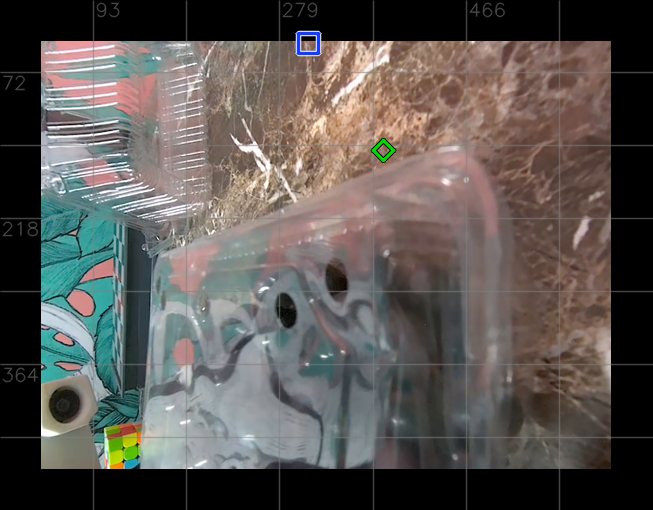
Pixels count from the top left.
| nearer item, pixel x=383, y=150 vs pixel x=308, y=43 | pixel x=383, y=150 |
